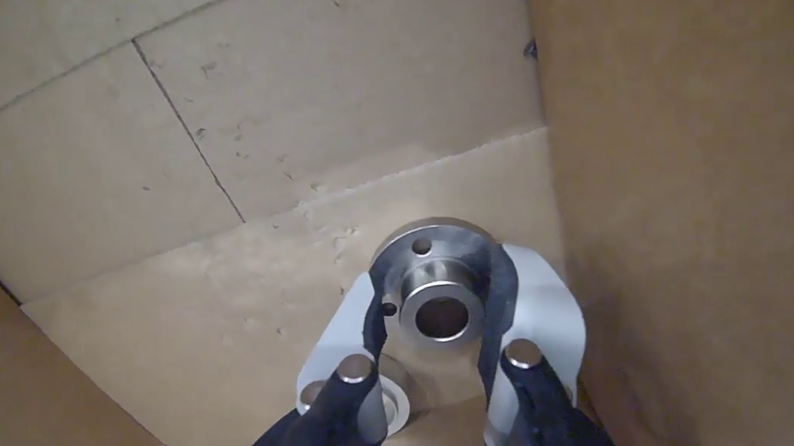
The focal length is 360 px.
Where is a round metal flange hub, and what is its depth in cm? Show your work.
Location: (434, 265)
Endpoints: (419, 346), (439, 218)
Apparent size = √((439 − 419)² + (346 − 218)²) = 130 px
True size ≈ 4.7 cm
Depth = focal length × true size ÷ apparent size = 360 × 4.7 ÷ 130 = 13.0 cm
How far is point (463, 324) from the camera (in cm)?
13.3
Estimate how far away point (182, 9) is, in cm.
9.5
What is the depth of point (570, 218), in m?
0.120
